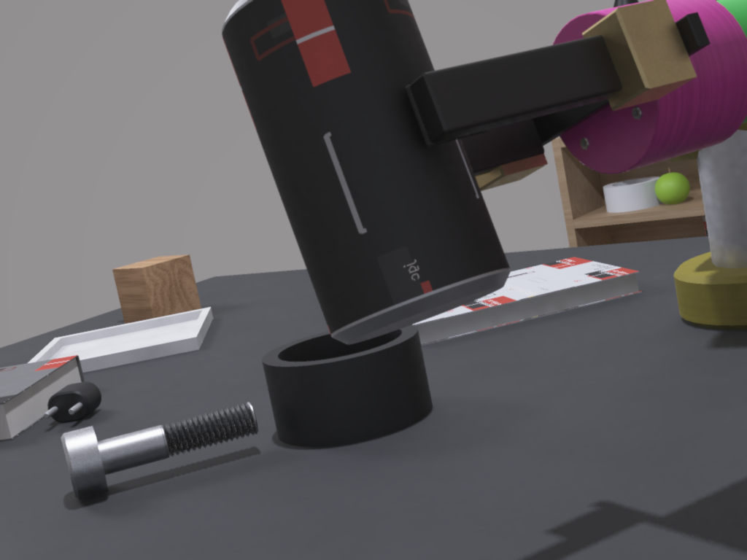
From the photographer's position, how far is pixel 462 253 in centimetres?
39.4

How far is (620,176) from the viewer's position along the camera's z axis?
7.911ft

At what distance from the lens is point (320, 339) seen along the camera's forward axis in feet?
2.50

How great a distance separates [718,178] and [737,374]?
16.0cm

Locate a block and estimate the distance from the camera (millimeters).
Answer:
(157, 288), 1263 millimeters

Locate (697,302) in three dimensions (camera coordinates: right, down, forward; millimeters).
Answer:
(210, 14, 787)

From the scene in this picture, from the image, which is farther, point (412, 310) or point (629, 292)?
point (629, 292)

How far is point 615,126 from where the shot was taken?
0.48 meters

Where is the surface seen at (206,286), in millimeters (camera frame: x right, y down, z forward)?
(-204, 8, 1480)

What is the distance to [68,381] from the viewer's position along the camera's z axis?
38.23 inches

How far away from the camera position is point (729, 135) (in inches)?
19.56

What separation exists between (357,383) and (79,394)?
0.28m

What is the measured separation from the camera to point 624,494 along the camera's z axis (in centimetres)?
52.7

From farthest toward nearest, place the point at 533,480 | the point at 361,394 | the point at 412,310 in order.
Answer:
the point at 361,394, the point at 533,480, the point at 412,310

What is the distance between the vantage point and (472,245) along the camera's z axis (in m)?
0.40

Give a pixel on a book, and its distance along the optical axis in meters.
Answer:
(533, 297), 0.923 meters

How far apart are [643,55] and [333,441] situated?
34.0cm

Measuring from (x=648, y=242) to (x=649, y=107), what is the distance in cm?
72.7

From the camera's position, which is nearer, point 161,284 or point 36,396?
point 36,396
